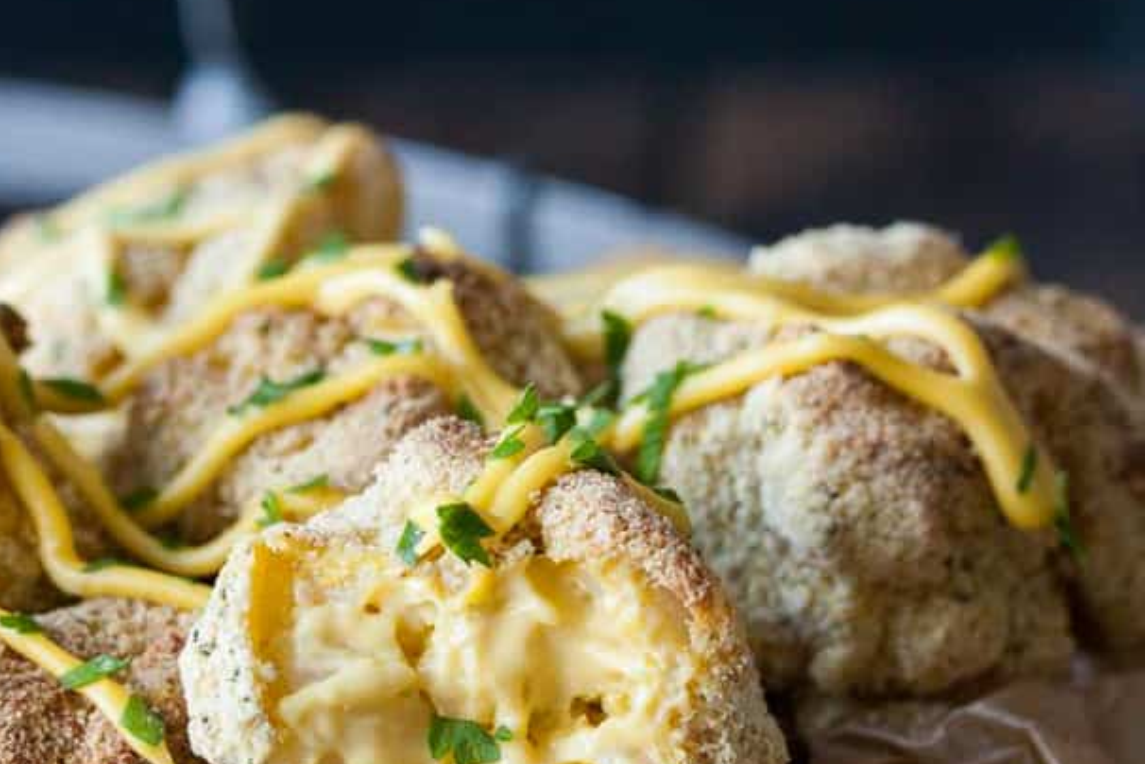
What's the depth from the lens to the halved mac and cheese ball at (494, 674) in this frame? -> The halved mac and cheese ball at (494, 674) sits about 33.6 cm away.
